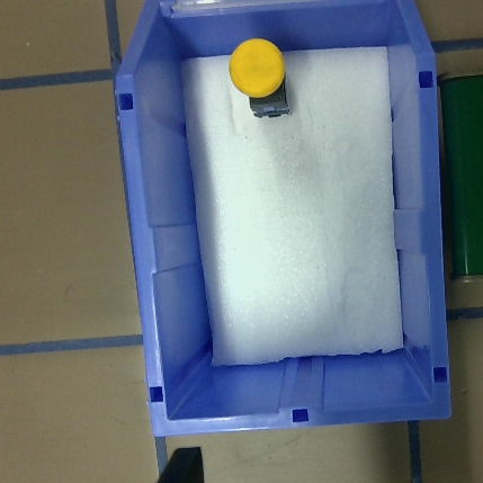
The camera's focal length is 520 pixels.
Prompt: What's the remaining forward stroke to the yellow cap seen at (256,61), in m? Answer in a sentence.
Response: Projected onto the approach axis, the distance from the fingertips to the yellow cap seen at (256,61) comes to 0.211 m.

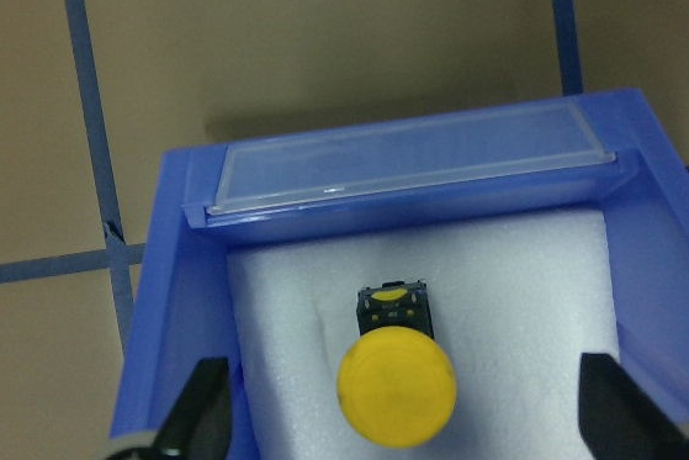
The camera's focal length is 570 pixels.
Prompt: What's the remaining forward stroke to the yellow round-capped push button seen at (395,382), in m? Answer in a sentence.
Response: Projected onto the approach axis, the distance from the fingertips to the yellow round-capped push button seen at (395,382) comes to 0.017 m.

